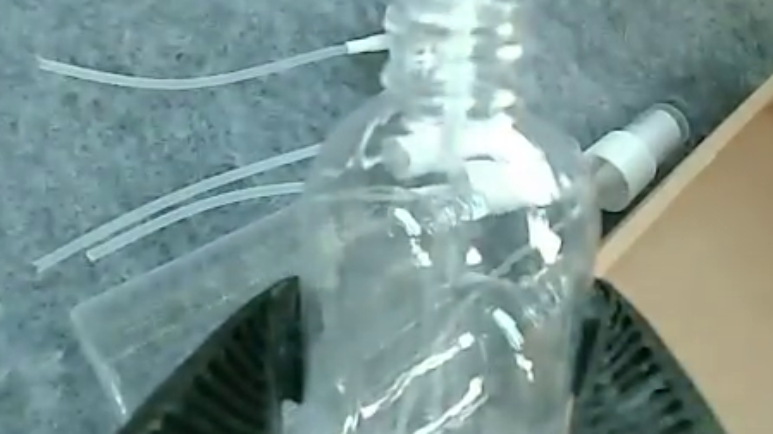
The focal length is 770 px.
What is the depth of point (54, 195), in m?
0.216
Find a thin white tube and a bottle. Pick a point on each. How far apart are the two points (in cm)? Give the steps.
Thin white tube: pixel (272, 190), depth ≈ 23.4 cm
Bottle: pixel (448, 259), depth ≈ 11.8 cm
Gap across the image ≈ 5.5 cm
Depth gap = 23.4 - 11.8 = 11.6 cm
Total distance = √(gap across the image² + depth gap²) = √(5.5² + 11.6²) = 12.8 cm
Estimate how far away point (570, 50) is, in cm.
28.8
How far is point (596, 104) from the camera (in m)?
0.281
